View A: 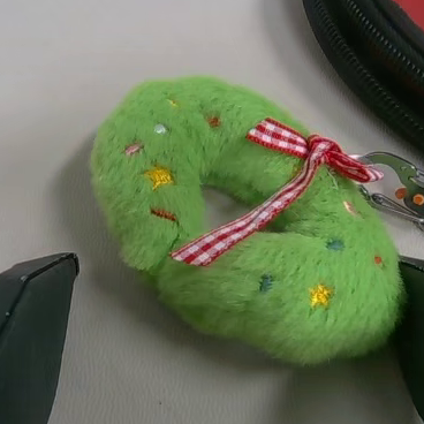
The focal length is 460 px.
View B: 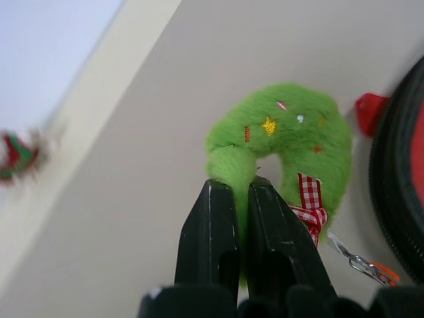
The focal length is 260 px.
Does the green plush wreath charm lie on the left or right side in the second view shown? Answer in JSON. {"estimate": "right"}
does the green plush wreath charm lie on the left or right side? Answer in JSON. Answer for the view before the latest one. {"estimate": "right"}
